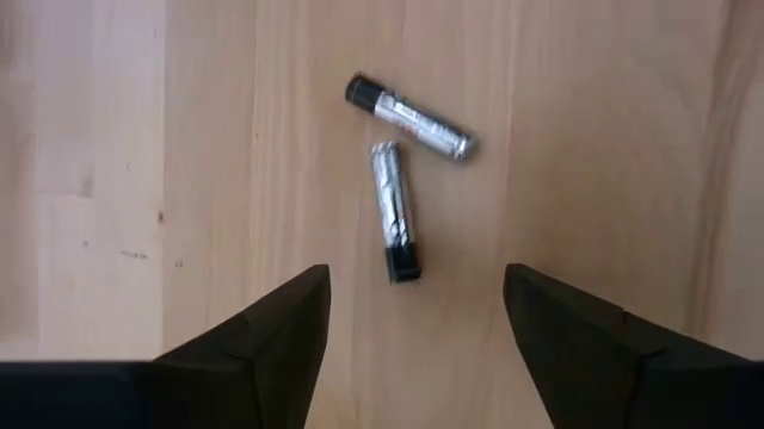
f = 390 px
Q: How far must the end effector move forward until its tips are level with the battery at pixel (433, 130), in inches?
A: Still 0.7 inches.
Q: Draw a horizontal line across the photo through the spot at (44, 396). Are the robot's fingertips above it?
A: Yes.
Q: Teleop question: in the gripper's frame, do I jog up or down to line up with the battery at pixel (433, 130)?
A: It's up.
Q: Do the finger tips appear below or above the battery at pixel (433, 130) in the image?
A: In the image, the finger tips are below the battery at pixel (433, 130).
